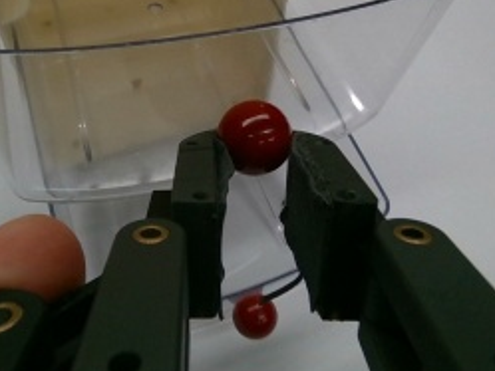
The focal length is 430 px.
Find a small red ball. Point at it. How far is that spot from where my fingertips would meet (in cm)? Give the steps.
Where the fingertips would meet: at (247, 189), depth ≈ 11.4 cm
Small red ball: at (253, 129), depth ≈ 11.2 cm
Forward = object depth − fingertip depth = 11.2 − 11.4 = -0.2 cm
Right of the fingertips ≈ 0.1 cm
Down from the fingertips ≈ -1.6 cm
Distance = √(forward² + right² + down²) = √((-0.2)² + 0.1² + (-1.6)²) = 1.6 cm
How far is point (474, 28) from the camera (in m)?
0.351
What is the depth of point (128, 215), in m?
0.231
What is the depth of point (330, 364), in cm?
18.7
